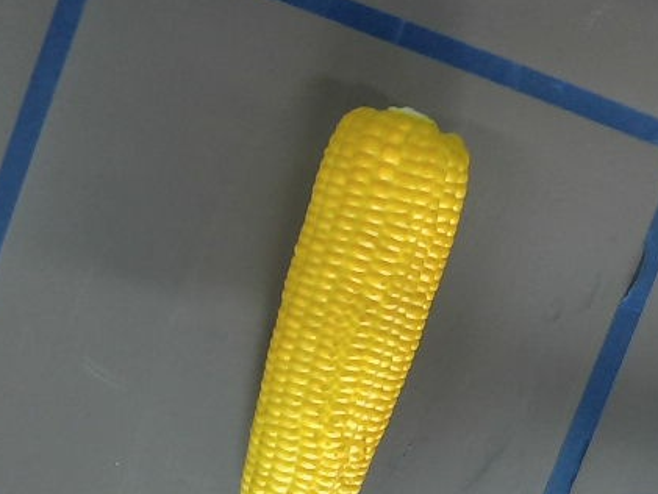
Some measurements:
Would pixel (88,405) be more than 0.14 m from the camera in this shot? yes
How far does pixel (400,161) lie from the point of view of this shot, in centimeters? 22.5 cm
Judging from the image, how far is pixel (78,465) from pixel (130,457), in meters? 0.020 m
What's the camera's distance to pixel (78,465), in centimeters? 27.4 cm
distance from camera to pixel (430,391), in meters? 0.276 m
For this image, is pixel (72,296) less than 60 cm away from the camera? yes
